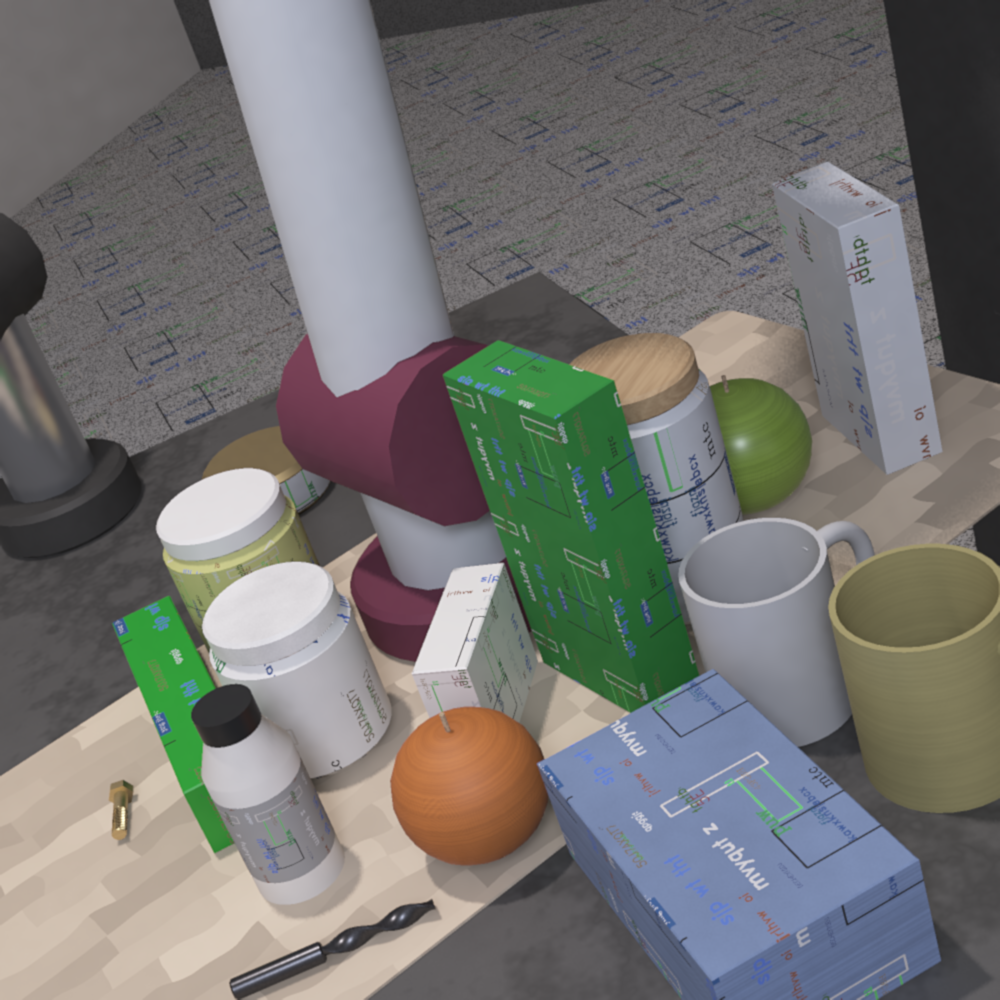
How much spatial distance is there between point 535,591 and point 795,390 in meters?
0.296

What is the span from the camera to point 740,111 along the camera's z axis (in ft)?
10.557

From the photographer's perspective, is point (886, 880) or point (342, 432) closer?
point (886, 880)

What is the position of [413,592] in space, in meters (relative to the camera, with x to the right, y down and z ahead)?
(-0.049, 0.052, 0.942)

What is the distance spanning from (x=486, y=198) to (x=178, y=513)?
7.675 feet

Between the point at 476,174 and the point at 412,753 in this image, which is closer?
the point at 412,753

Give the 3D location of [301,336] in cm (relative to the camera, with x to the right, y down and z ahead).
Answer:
(-34.8, -28.7, 292.0)

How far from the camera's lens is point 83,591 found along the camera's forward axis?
3.704ft

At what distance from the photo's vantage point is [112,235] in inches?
145.13

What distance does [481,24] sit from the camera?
167.33 inches

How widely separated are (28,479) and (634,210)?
194.3cm

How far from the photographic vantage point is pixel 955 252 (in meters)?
1.460

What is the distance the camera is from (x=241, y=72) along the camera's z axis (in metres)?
0.806

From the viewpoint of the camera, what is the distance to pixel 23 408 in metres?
1.149

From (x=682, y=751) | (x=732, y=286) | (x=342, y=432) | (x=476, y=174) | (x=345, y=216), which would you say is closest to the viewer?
(x=682, y=751)

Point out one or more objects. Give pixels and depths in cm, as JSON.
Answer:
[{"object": "bolt", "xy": [120, 807], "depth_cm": 89.6}]

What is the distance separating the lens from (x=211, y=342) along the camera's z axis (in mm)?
3014

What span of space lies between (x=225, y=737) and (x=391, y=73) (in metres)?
3.551
